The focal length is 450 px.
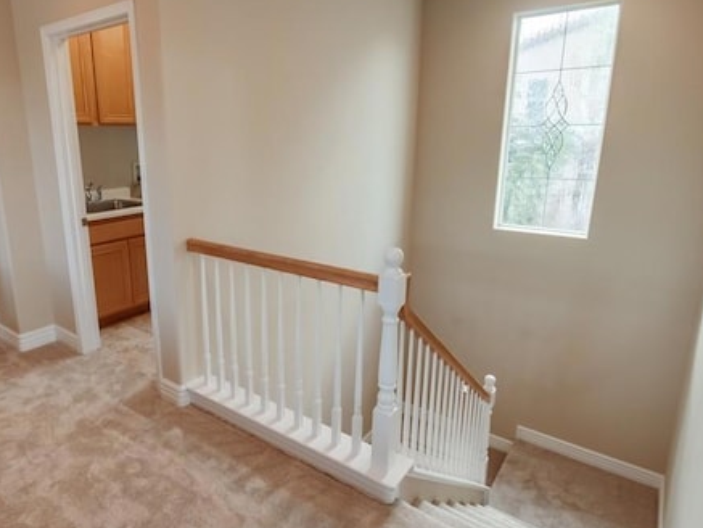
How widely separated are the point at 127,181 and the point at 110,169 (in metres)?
0.22

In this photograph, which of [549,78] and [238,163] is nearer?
[238,163]

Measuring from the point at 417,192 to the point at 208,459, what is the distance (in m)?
3.26

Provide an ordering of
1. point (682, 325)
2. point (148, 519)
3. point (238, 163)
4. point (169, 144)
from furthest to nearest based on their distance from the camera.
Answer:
point (682, 325) > point (238, 163) > point (169, 144) > point (148, 519)

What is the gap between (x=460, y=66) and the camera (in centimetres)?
411

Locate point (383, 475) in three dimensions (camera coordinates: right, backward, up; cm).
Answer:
(12, -195, -87)

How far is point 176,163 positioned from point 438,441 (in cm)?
249

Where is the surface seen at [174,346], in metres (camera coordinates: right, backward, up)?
(-0.97, -2.39, -0.45)

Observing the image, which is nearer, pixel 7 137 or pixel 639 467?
pixel 7 137

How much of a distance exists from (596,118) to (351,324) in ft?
8.35

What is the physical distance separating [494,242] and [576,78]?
57.8 inches

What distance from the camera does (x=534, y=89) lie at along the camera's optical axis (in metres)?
4.00

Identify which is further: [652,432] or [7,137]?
[652,432]

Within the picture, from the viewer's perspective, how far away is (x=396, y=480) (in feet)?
6.38

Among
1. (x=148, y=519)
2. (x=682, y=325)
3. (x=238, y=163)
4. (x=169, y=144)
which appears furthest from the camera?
(x=682, y=325)

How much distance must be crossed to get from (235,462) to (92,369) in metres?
1.33

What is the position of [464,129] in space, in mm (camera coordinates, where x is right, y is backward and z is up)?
(983, -4228, 1221)

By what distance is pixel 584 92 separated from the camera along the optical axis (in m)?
3.84

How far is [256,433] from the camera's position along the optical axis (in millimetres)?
2266

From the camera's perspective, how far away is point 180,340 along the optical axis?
2.36 metres

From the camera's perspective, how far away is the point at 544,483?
13.6 feet

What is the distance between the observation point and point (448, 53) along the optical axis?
4.12 meters

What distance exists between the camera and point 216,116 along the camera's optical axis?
2.26 metres
